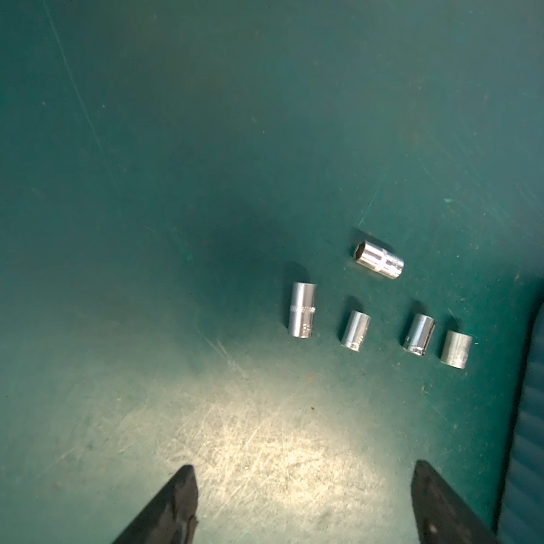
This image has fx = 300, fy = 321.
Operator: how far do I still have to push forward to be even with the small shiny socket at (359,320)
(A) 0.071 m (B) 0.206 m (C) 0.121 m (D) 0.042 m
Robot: A
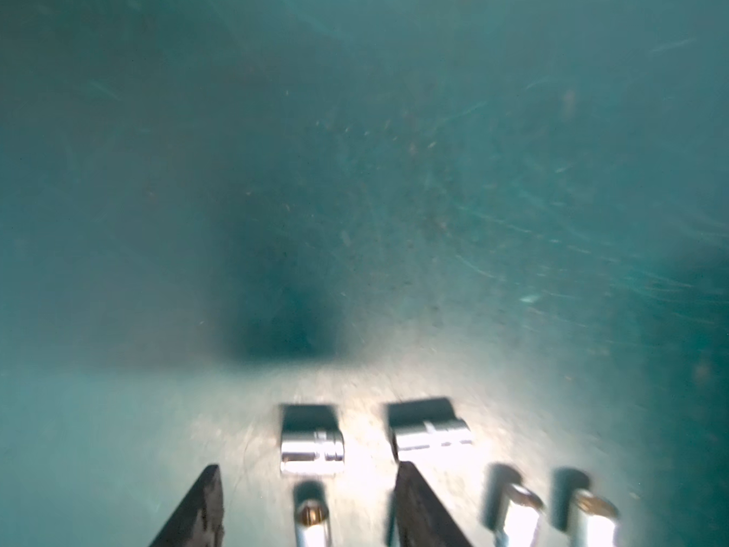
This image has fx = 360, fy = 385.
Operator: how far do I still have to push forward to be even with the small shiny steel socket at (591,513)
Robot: 0.013 m
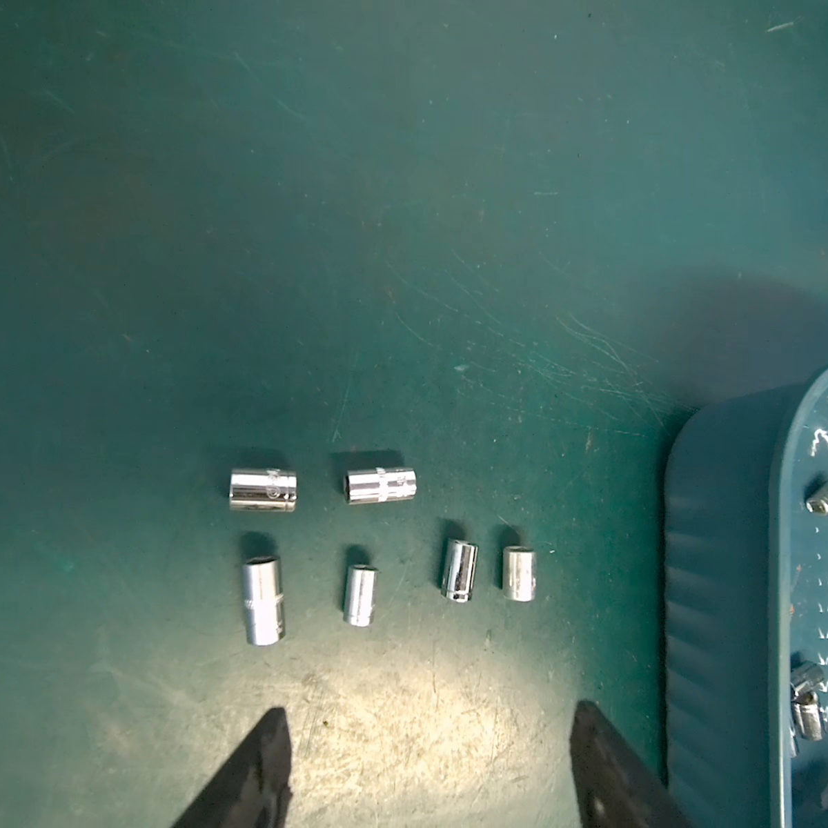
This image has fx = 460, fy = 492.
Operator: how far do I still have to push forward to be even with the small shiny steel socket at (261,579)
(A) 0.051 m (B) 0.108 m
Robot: A
